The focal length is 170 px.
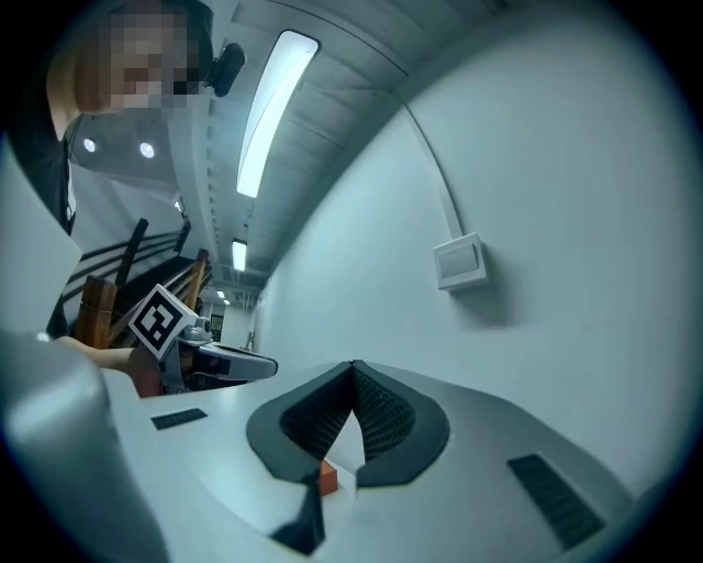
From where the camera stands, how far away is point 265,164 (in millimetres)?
928

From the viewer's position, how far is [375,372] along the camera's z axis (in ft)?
0.294

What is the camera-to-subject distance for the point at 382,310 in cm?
44.2

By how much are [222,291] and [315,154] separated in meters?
4.647

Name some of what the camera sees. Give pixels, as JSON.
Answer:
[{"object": "orange box", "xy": [327, 475]}]

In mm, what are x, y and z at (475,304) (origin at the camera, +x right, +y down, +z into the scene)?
(220, 40, 253)

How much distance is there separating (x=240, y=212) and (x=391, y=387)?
2522 millimetres

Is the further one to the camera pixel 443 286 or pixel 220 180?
pixel 220 180

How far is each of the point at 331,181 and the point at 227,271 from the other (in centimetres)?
350.2

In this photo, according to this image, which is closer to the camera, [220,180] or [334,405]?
[334,405]

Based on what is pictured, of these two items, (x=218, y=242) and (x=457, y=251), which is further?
(x=218, y=242)

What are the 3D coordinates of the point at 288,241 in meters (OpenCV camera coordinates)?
(-0.806, -0.516, 2.036)

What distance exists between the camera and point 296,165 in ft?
4.289

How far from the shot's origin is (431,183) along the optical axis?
38.1 cm

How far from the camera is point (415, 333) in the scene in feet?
1.126

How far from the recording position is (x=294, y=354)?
0.967m

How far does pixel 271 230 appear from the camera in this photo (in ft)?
7.483

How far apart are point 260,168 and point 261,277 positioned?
10.192 ft
